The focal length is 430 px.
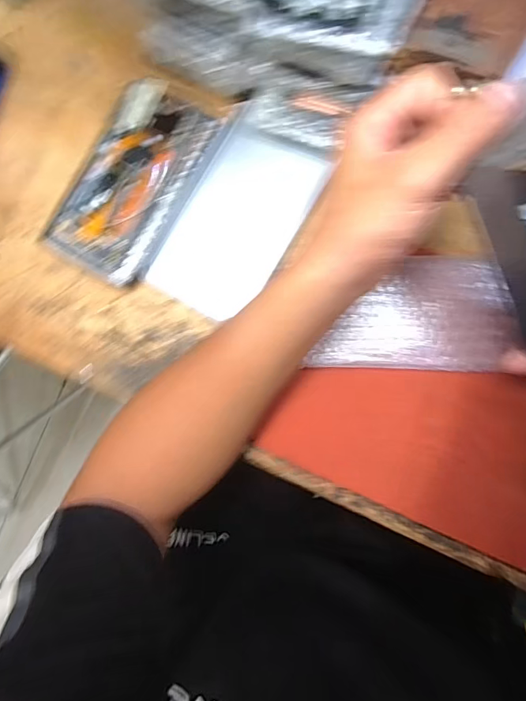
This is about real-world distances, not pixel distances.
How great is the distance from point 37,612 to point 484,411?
0.328 metres

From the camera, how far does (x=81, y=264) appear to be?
1.200ft

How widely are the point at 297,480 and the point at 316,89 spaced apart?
30.5 centimetres

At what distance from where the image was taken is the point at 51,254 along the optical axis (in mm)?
369

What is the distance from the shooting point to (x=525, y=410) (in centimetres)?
34.7

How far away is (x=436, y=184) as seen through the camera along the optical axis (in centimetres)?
20.9

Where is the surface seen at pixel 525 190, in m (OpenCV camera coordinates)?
(0.136, -0.085, 0.231)

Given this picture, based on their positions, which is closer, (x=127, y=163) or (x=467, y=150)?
(x=467, y=150)

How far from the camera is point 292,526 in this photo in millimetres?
486

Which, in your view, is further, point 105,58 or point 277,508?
point 277,508

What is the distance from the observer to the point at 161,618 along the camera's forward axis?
265 millimetres

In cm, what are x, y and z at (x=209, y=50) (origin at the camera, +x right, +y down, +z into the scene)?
(-4.2, -23.2, 30.9)

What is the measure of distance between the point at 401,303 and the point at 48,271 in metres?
0.310

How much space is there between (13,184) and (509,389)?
46.8 cm

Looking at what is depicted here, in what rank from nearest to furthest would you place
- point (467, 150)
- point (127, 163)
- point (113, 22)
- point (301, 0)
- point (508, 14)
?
point (467, 150) → point (301, 0) → point (508, 14) → point (127, 163) → point (113, 22)

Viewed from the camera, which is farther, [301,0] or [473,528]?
[473,528]

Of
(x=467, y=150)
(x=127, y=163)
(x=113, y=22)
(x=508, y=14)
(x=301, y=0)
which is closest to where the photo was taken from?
(x=467, y=150)

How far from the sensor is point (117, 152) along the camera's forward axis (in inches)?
13.95

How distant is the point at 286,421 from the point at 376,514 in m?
0.098

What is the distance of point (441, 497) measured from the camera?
352mm

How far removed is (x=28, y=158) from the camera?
0.381 meters

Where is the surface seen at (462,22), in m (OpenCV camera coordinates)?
(0.132, -0.219, 0.280)

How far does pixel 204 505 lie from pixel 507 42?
480 millimetres
